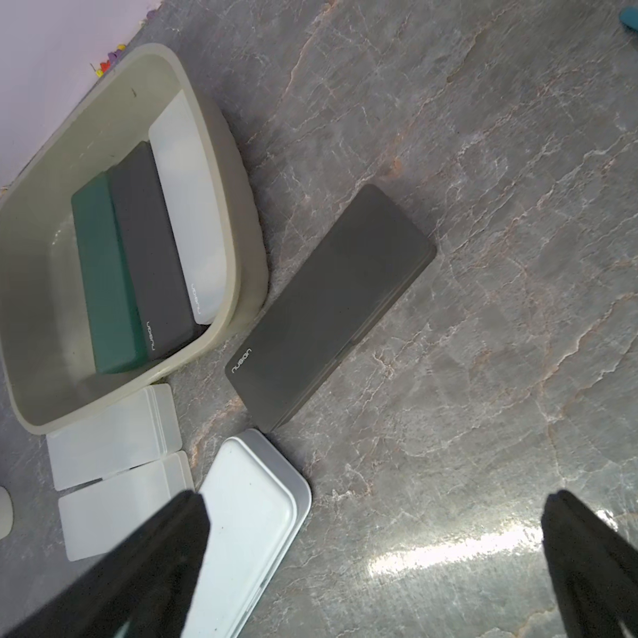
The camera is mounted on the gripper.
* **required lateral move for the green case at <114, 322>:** left
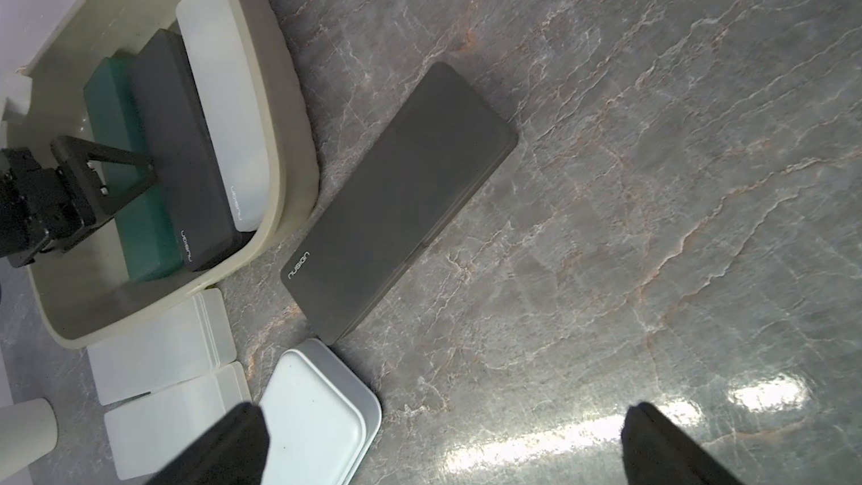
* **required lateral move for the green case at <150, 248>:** left
